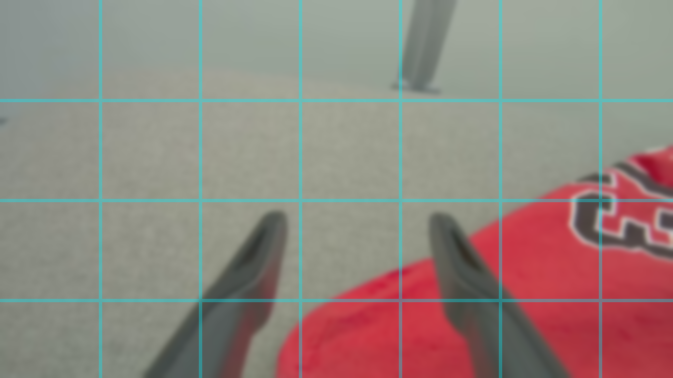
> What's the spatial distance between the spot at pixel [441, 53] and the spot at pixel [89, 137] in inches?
25.1
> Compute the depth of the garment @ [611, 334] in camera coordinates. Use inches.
7.2
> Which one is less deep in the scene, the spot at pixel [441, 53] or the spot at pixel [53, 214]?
spot at pixel [53, 214]
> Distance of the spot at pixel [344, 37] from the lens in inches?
27.9
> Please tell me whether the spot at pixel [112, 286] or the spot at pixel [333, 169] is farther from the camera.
spot at pixel [333, 169]
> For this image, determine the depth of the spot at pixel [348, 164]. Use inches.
11.9
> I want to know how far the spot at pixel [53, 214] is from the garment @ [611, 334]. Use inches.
14.0
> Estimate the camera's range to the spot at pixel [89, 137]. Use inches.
12.1
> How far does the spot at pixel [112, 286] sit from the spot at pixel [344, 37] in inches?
24.8
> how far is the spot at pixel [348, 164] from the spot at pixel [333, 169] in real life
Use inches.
0.6
